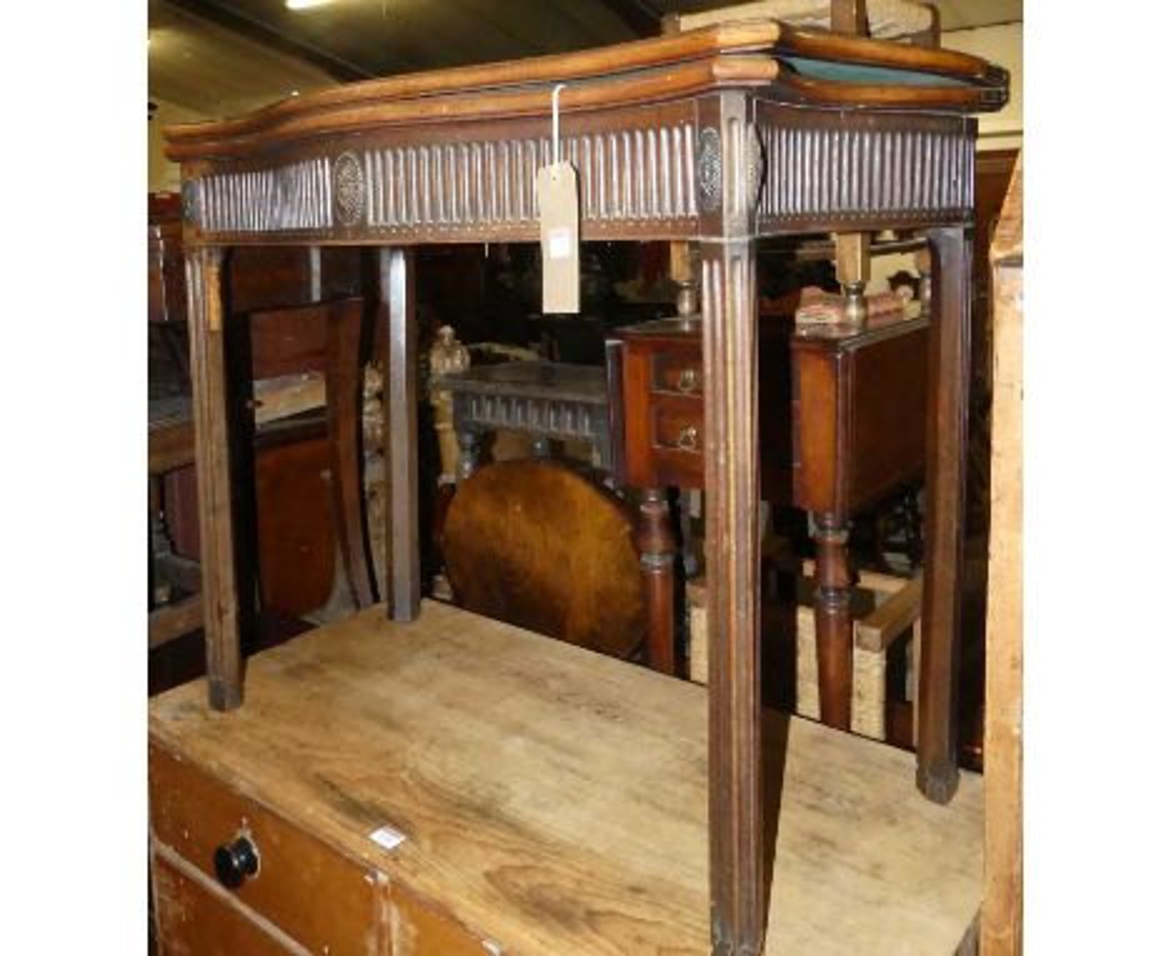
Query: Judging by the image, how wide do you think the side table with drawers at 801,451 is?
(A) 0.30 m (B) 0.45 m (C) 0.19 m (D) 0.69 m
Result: (B)
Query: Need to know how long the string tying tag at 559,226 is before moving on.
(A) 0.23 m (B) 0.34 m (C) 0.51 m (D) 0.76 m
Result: (A)
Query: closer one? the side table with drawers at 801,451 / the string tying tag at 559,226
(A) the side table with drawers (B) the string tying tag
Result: (B)
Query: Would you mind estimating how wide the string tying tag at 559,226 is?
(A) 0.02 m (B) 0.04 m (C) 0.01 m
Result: (B)
